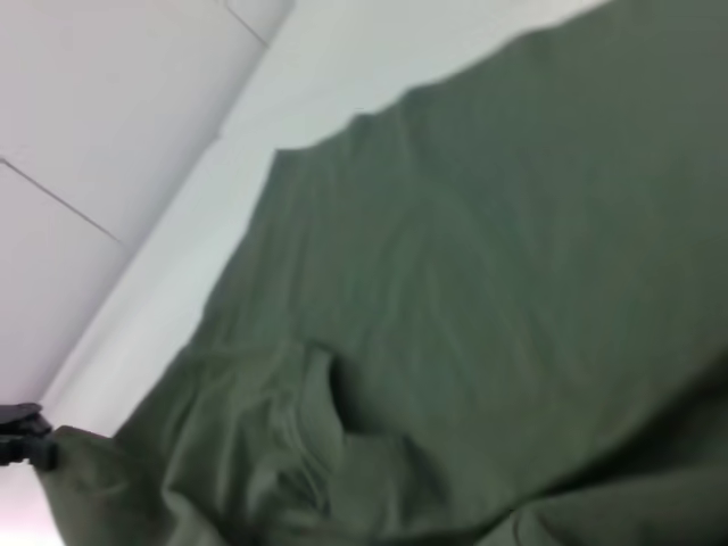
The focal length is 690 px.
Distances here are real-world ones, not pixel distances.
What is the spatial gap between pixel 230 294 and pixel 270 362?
0.144 meters

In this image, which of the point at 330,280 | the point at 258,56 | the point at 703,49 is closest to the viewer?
the point at 703,49

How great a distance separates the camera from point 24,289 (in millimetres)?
907

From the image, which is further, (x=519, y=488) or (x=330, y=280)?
(x=330, y=280)

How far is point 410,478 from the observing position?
33.6 cm

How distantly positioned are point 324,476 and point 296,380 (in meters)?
0.090

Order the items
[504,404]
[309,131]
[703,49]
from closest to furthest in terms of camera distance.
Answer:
[504,404], [703,49], [309,131]

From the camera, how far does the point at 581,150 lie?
38.9cm

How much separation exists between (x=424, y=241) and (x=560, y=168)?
10.0 cm

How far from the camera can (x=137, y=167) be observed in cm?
100.2

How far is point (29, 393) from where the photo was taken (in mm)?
899

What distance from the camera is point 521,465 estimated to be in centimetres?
29.5

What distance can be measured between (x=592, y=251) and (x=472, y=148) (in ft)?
0.555

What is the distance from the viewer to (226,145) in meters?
0.949

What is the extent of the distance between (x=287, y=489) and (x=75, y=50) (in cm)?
78.3

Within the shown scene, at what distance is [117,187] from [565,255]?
2.610 ft

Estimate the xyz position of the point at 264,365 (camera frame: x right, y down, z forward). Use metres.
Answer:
(-0.077, 0.065, 0.501)

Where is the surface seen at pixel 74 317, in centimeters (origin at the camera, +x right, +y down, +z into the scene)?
(-40.1, 5.7, 94.4)

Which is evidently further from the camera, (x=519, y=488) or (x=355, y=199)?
(x=355, y=199)

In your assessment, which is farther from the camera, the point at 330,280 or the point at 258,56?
the point at 258,56

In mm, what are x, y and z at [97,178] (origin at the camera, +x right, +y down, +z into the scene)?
(-379, -137, 966)

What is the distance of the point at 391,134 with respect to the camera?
58.1cm

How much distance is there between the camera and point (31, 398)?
89.8 cm
